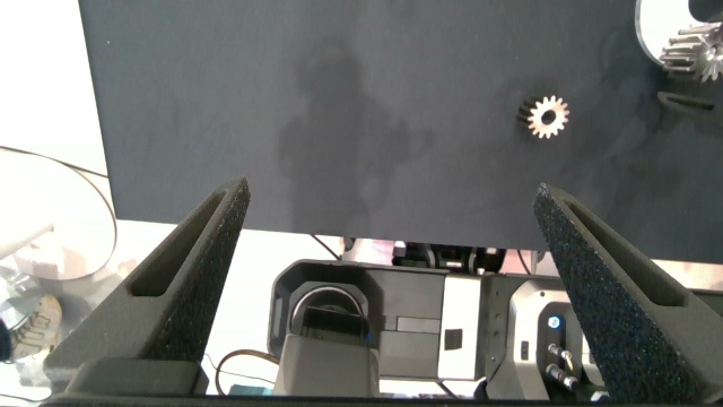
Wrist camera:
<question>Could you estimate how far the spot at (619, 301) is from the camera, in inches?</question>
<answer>About 3.3 inches</answer>
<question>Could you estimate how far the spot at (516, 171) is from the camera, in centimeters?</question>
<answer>About 41.1 centimeters</answer>
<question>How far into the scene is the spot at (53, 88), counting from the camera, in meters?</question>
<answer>About 1.095 meters</answer>
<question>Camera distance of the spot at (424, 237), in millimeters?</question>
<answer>About 438 millimeters</answer>
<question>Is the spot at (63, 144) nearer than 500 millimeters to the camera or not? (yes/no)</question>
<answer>No</answer>
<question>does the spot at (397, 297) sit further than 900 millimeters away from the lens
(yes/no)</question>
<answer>No</answer>
